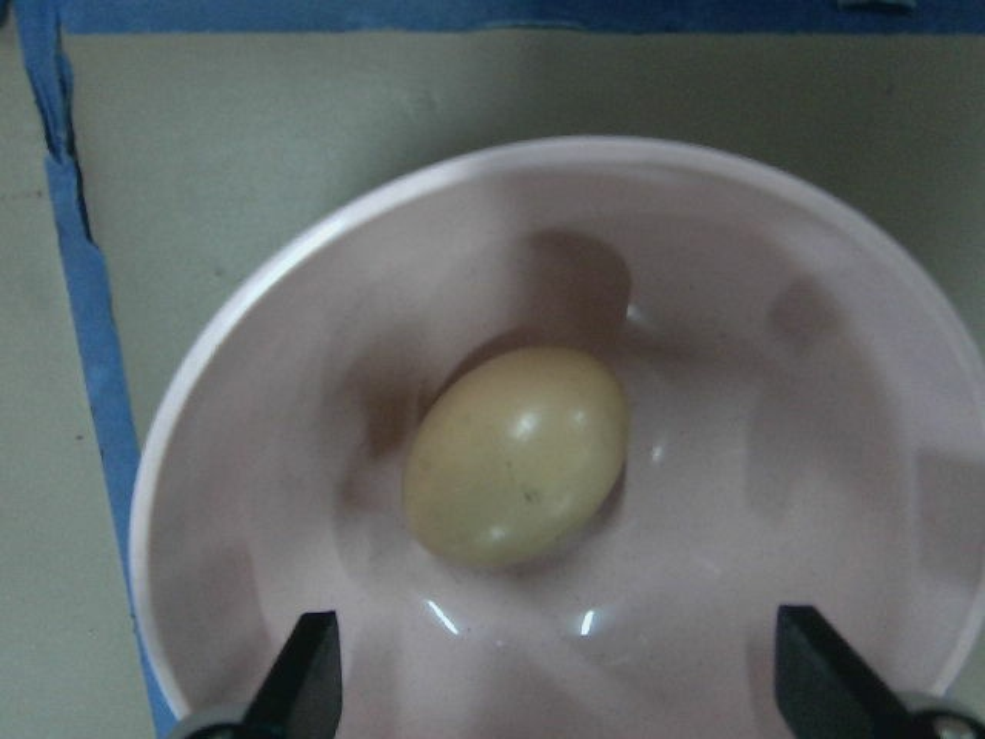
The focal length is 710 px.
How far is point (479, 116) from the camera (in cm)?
16.5
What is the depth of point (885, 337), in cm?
11.9
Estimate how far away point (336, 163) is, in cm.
16.6
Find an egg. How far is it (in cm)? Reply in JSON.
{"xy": [517, 450], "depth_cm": 15.2}
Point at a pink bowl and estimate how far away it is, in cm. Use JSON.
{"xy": [802, 376], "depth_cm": 15.0}
